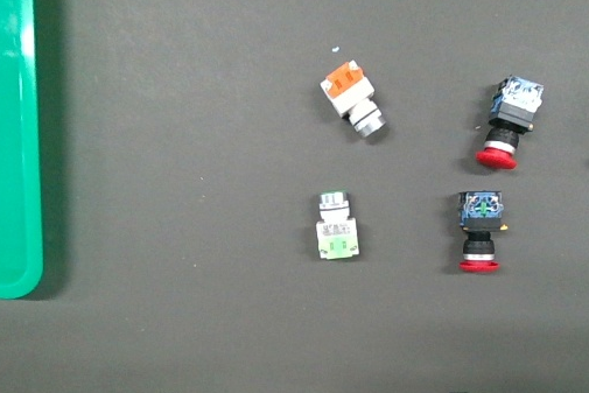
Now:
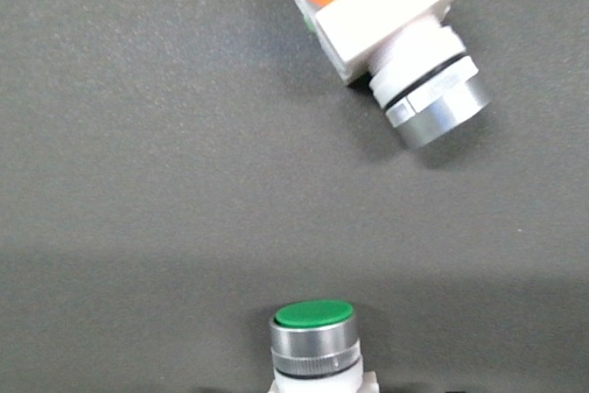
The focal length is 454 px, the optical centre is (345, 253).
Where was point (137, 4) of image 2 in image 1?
[272, 92]
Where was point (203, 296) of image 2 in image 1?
[293, 191]
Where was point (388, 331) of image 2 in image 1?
[358, 202]
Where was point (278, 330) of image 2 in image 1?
[321, 196]
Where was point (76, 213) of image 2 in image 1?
[250, 163]
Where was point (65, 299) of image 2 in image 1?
[245, 193]
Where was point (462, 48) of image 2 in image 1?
[376, 107]
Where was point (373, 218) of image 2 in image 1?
[352, 162]
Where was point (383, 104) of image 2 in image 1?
[353, 124]
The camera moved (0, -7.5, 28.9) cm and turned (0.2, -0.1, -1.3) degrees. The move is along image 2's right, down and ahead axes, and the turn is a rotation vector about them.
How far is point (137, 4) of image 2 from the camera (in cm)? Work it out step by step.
Match in image 1: (272, 92)
Lens distortion: small
Corrected for the turn = (272, 92) rotated by (-0.2, 0.1, 1.3) degrees = (277, 92)
Shift in x = 277 − 137 = 140 px
Pixels from centre = 277 − 345 = -68 px
Depth = (focal length × move right − pixels from centre × move ahead) ÷ shift = (454 × 0 − (-68) × 28.9) ÷ 140 = (0 − (-1965.2)) ÷ 140 = 1965.2 ÷ 140 = 14.0 cm
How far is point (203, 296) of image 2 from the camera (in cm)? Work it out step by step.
Match in image 1: (293, 191)
Lens distortion: small
Corrected for the turn = (293, 191) rotated by (-0.2, 0.1, 1.3) degrees = (295, 191)
Shift in y = 191 − 296 = -105 px
Pixels from centre = 191 − 253 = -62 px
Depth = (focal length × move down − pixels from centre × move ahead) ÷ shift = (454 × (-7.5) − (-62) × 28.9) ÷ (-105) = (-3405 − (-1791.8)) ÷ (-105) = -1613.2 ÷ (-105) = 15.4 cm
